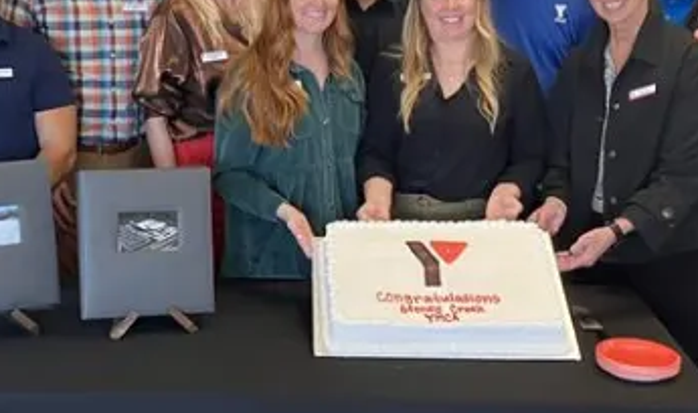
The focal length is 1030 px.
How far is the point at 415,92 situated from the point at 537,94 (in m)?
0.29

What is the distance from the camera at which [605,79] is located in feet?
7.61

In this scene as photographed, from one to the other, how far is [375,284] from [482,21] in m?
0.72

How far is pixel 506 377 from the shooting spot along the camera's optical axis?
1760 mm

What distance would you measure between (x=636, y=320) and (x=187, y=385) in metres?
0.86

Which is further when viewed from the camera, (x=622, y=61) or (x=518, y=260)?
(x=622, y=61)

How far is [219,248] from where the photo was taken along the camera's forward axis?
264 centimetres

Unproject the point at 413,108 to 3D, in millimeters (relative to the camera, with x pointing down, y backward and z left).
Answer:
(-218, -2303, -141)

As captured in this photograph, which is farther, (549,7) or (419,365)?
(549,7)

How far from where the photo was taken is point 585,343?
74.9 inches

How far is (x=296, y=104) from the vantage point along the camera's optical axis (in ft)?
7.37

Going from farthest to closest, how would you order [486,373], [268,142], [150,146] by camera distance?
1. [150,146]
2. [268,142]
3. [486,373]

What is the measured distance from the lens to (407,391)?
5.61ft

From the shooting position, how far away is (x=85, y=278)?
1.85 meters

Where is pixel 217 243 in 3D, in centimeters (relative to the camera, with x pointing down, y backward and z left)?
(9, -264, 34)

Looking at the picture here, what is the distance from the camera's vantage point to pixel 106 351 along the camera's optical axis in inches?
71.6

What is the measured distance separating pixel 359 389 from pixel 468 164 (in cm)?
76

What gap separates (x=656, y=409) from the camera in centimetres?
168

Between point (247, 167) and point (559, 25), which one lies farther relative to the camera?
point (559, 25)

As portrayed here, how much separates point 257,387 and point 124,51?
4.19 feet

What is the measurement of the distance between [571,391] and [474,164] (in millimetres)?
712

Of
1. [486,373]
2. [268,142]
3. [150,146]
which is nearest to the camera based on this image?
[486,373]

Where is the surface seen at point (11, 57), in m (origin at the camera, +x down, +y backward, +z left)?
(-0.34, -2.32, 0.78)
